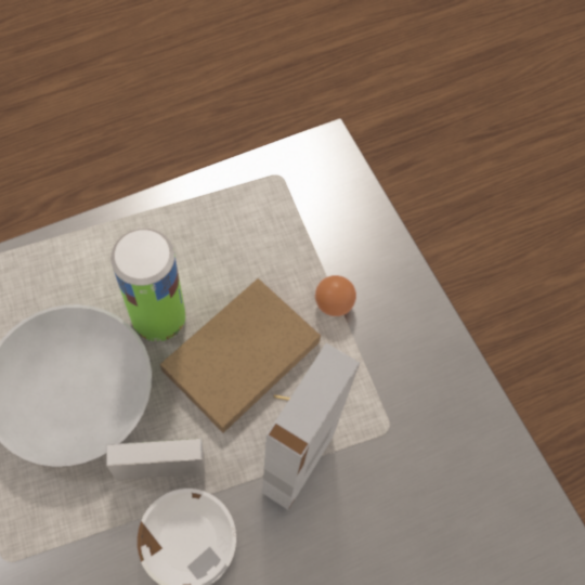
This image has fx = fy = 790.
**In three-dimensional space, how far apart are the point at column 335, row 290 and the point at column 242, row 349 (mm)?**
103

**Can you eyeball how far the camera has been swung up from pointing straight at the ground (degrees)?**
25

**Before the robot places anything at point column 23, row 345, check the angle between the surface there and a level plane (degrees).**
47

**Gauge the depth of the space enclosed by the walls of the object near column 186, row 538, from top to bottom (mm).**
17

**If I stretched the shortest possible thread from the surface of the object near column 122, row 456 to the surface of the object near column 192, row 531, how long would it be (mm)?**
16

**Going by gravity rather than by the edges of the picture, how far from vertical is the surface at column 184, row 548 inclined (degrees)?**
90

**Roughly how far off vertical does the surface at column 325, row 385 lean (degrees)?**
90

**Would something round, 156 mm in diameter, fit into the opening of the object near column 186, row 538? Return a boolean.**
False

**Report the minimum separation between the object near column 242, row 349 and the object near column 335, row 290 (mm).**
20

